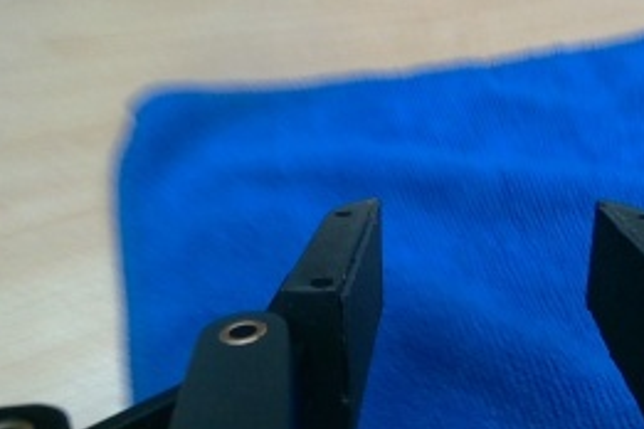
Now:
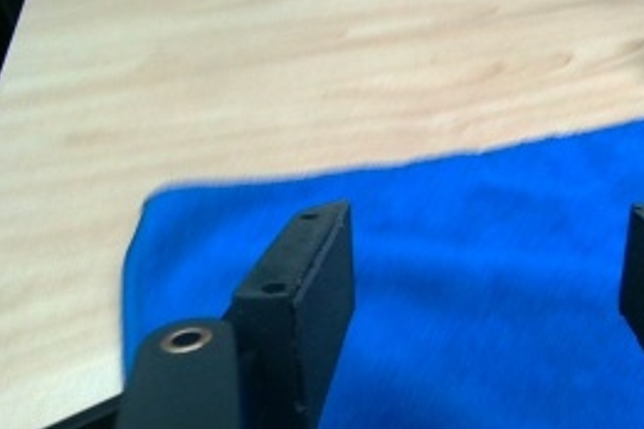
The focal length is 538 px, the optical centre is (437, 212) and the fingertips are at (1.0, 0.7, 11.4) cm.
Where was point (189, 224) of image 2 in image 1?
[183, 133]
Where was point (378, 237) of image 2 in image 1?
[382, 144]
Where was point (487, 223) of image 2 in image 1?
[493, 132]
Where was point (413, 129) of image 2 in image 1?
[414, 36]
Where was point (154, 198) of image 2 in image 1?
[143, 104]
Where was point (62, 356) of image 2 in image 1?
[53, 258]
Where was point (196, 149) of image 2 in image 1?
[185, 54]
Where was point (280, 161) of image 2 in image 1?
[276, 65]
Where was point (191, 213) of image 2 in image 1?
[184, 121]
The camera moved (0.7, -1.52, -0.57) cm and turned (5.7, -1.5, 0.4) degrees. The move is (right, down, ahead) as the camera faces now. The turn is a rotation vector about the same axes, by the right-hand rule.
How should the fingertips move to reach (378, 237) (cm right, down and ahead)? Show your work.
In image 1: (382, 144)
Lens distortion: small
Corrected for the turn = (382, 144) rotated by (-5.7, 1.5, -0.4) degrees = (396, 198)
Disparity in y = 198 - 237 = -39 px
Pixels from centre = 198 - 212 = -14 px
Depth = (focal length * move down - pixels from centre * move ahead) / disparity = (538 * (-1.52) - (-14) * (-0.57)) / (-39) = (-817.76 - 7.98) / (-39) = -825.74 / (-39) = 21.2 cm
Right of the camera = (x - centre x) * depth / focal length = (378 - 437) * 21.2 / 538 = -2.3 cm
Down from the camera = (y - centre y) * depth / focal length = (237 - 212) * 21.2 / 538 = 1.0 cm
From the fingertips = (right, down, depth) - fingertips = (-2.3, 1.0, 21.2) - (1.0, 0.7, 11.4) = (-3.3, 0.3, 9.8) cm
Between the fingers? no
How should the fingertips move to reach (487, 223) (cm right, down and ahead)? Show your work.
In image 1: (493, 132)
Lens distortion: small
Corrected for the turn = (493, 132) rotated by (-5.7, 1.5, -0.4) degrees = (506, 185)
Disparity in y = 185 - 223 = -38 px
Pixels from centre = 185 - 212 = -27 px
Depth = (focal length * move down - pixels from centre * move ahead) / disparity = (538 * (-1.52) - (-27) * (-0.57)) / (-38) = (-817.76 - 15.39) / (-38) = -833.15 / (-38) = 21.9 cm
Right of the camera = (x - centre x) * depth / focal length = (487 - 437) * 21.9 / 538 = 2.0 cm
Down from the camera = (y - centre y) * depth / focal length = (223 - 212) * 21.9 / 538 = 0.4 cm
From the fingertips = (right, down, depth) - fingertips = (2.0, 0.4, 21.9) - (1.0, 0.7, 11.4) = (1.0, -0.3, 10.5) cm
Between the fingers? no
